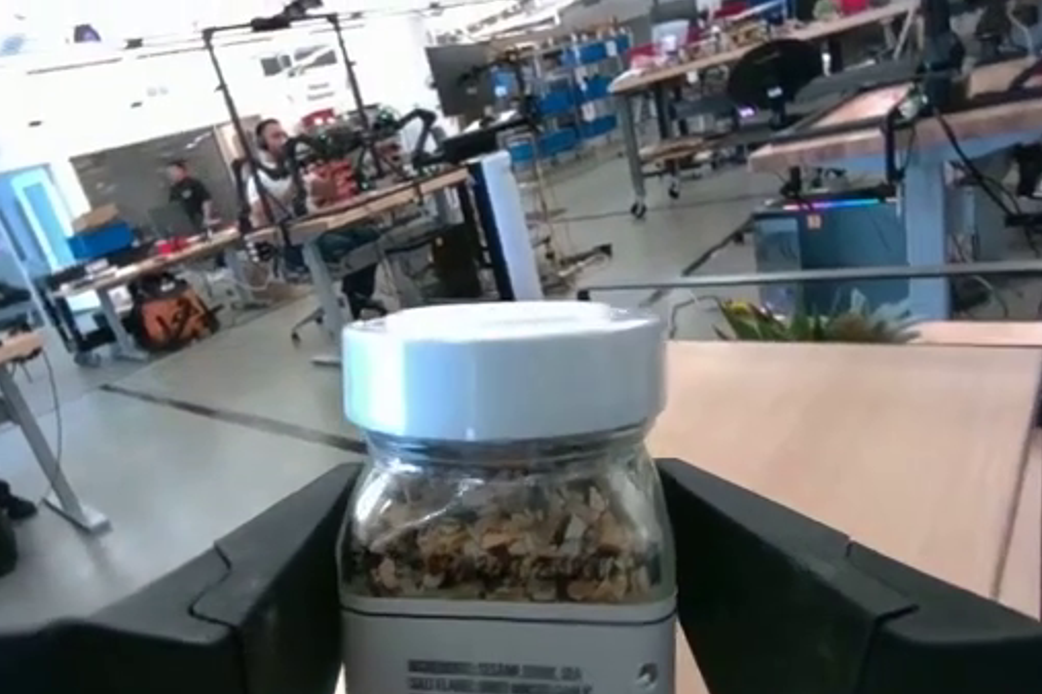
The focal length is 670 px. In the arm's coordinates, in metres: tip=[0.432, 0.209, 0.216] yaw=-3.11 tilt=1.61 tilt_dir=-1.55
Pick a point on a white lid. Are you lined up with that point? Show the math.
White lid: pixel (521, 368)
Where the gripper would land if it went straight down: below the image
Offset right in the image ≈ 0.005 m
Offset up in the image ≈ -0.027 m, ignoring height (the point only appears above the landing spot because of the viewpoint)
Image right, in the arm's axes = (cos(yaw), sin(yaw)) = (cos(-3.11), sin(-3.11)) = (-1.000, -0.032)
Image up, in the arm's axes = (-sin(yaw), cos(yaw)) = (0.032, -1.000)
Move = offset right × image right + offset up × image up = 0.005 × (-1.000, -0.032) + (-0.027) × (0.032, -1.000) = (-0.006, 0.027) m
New position = tip + move = (0.432, 0.209) + (-0.006, 0.027) = (0.426, 0.236) m
Length of the move = √((-0.006)² + 0.027²) = 0.028 m
Lined up (within 0.02 m)? 0.028 ≥ 0.02, so no
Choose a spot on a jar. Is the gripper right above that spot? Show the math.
Jar: pixel (508, 551)
Where the gripper would land if it went straight down: below the image
Offset right in the image ≈ -0.001 m
Offset up in the image ≈ -0.031 m, ignoring height (the point only appears above the landing spot because of the viewpoint)
Image right, in the arm's axes = (cos(yaw), sin(yaw)) = (cos(-3.11), sin(-3.11)) = (-1.000, -0.032)
Image up, in the arm's axes = (-sin(yaw), cos(yaw)) = (0.032, -1.000)
Move = offset right × image right + offset up × image up = -0.001 × (-1.000, -0.032) + (-0.031) × (0.032, -1.000) = (0.000, 0.031) m
New position = tip + move = (0.432, 0.209) + (0.000, 0.031) = (0.432, 0.240) m
Length of the move = √(0.000² + 0.031²) = 0.031 m
Lined up (within 0.02 m)? 0.031 ≥ 0.02, so no
